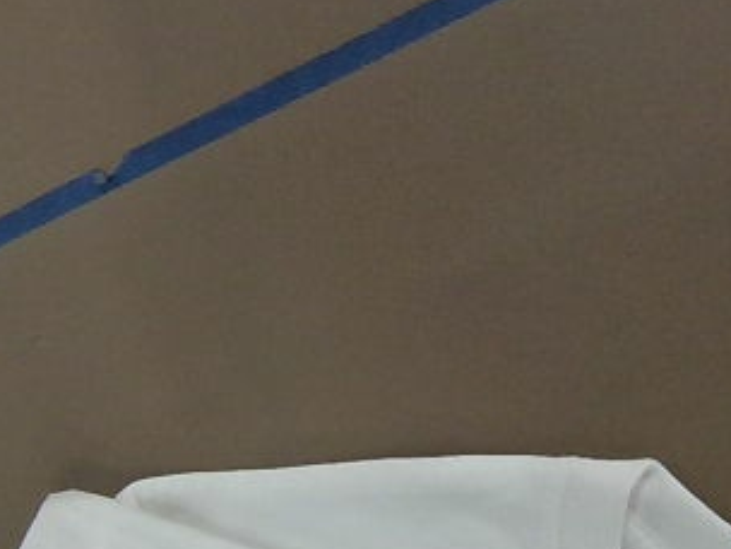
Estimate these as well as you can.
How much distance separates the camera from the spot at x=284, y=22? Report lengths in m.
Roughly 0.383m.
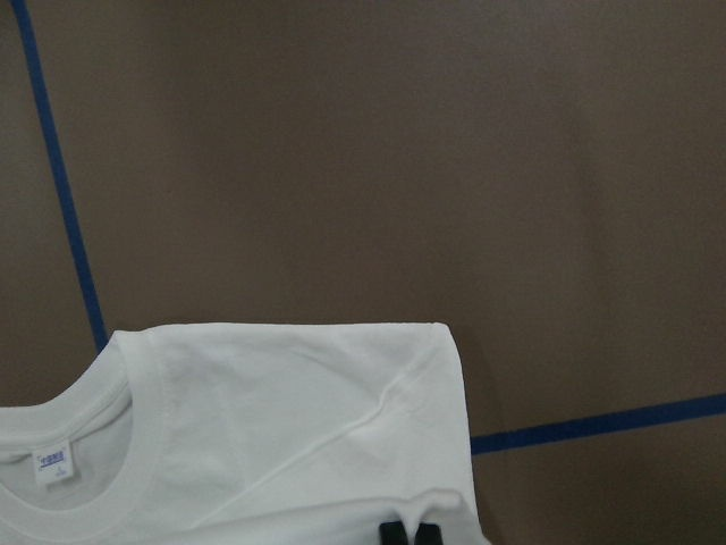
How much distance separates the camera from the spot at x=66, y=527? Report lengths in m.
Roughly 0.347m.
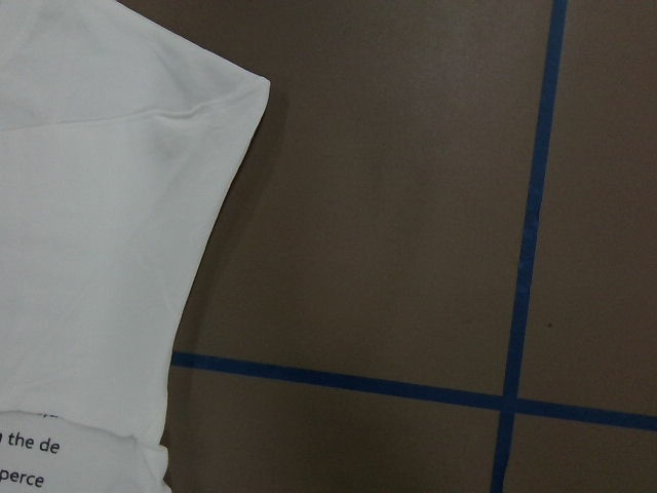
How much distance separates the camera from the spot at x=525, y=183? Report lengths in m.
Roughly 0.327m.
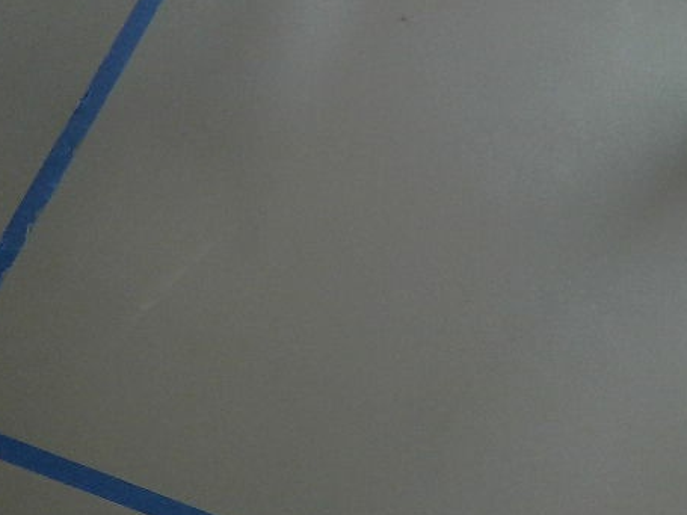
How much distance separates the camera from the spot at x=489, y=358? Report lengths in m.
Roughly 0.365m.
